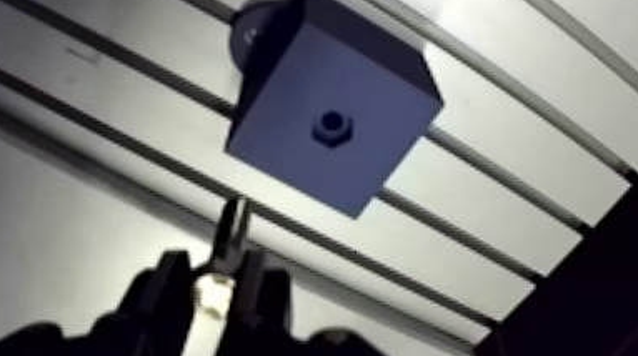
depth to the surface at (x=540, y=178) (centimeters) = 38.6
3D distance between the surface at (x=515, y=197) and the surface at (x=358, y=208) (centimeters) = 13.2
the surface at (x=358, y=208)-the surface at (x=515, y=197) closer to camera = surface at (x=358, y=208)
